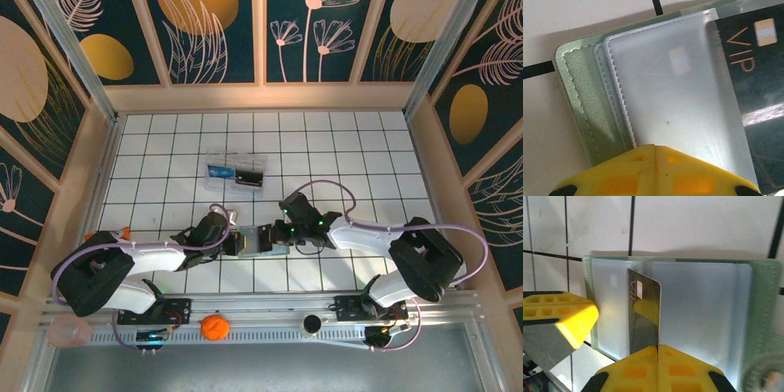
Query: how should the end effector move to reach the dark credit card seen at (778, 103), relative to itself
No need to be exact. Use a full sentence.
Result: Getting the fingertips onto the dark credit card seen at (778, 103) requires moving 0.06 m right, 0.01 m up and 0.02 m forward.
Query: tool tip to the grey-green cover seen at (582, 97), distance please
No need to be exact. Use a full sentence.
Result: The gap from the gripper tips to the grey-green cover seen at (582, 97) is around 0.03 m.
